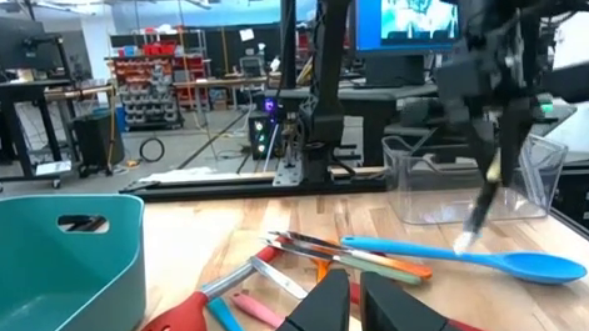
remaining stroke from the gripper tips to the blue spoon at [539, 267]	0.33 m
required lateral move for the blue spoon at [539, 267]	right
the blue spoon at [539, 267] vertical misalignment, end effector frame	0.16 m down
